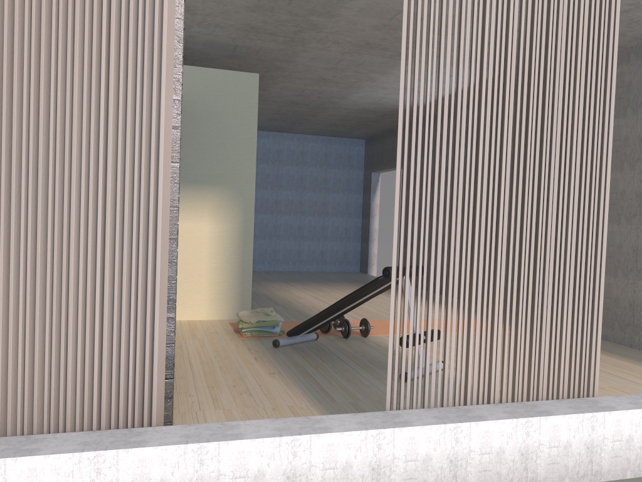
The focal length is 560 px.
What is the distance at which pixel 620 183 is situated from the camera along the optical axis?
522cm

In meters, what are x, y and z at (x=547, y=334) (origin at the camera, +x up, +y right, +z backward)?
(-0.43, 1.05, -2.57)

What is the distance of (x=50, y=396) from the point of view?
199 centimetres

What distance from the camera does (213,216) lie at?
559 cm

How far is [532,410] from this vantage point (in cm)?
240

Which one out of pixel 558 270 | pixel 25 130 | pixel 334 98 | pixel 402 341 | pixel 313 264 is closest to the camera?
pixel 25 130

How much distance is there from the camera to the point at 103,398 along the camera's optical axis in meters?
2.02

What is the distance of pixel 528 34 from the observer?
2.47 m

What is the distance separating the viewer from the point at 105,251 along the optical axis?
203cm

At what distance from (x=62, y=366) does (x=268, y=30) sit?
3.94m

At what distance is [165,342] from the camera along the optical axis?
2.12m

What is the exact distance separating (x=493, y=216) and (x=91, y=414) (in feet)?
5.97

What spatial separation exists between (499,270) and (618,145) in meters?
3.59

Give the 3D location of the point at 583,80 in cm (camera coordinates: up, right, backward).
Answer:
(74, 121, -256)

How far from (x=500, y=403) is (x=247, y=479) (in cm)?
118

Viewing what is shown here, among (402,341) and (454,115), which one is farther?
(454,115)

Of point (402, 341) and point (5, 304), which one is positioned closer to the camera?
point (5, 304)

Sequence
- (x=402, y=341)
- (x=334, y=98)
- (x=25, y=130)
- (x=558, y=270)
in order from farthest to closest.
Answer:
(x=334, y=98)
(x=558, y=270)
(x=402, y=341)
(x=25, y=130)

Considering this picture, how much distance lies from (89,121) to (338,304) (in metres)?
2.53

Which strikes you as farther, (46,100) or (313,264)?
(313,264)

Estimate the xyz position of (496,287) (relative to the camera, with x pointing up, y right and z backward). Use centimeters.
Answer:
(-21, 78, -248)

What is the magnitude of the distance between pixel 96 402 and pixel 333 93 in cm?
613

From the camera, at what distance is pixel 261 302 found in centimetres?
695
